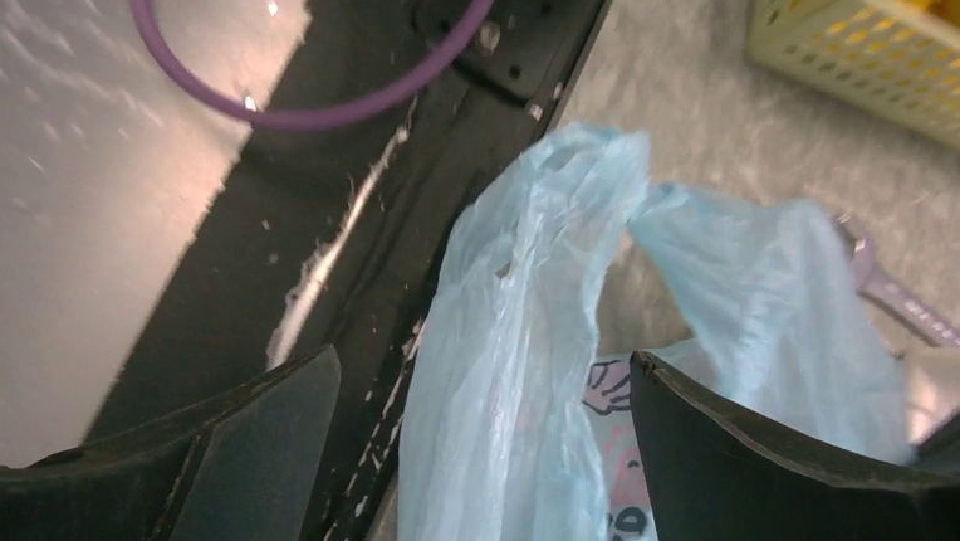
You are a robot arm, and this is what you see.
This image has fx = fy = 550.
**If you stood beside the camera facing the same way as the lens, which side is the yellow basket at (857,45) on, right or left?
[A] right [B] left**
A

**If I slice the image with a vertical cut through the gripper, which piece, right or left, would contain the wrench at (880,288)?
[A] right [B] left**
A

